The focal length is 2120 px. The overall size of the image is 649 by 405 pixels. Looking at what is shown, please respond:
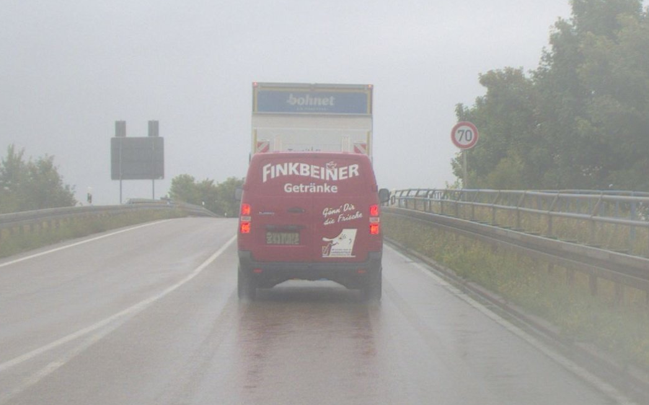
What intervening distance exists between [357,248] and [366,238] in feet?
0.53

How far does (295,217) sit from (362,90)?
18139mm

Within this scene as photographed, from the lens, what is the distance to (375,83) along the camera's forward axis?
44.1 m

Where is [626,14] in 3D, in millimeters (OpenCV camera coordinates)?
(9016, -5587, 63343)

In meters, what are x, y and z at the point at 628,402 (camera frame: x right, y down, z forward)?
(2.20, 1.44, 15.30)

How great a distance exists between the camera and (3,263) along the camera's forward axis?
1478 inches

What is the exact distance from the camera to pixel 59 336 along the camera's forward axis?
2064 centimetres

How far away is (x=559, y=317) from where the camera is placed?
75.5 feet

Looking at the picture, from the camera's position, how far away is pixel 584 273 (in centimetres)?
2765

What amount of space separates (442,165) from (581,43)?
21250 millimetres

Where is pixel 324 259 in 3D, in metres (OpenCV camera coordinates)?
(0.00, 0.70, 26.13)

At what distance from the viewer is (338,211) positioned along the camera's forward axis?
85.6 ft

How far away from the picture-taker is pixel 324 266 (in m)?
26.1

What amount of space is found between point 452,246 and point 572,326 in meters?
17.8

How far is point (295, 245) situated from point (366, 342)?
4.82 ft

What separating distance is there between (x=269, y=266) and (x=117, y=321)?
3.75 meters

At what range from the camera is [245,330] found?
26.1 m

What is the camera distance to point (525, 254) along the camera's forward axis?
33.8m
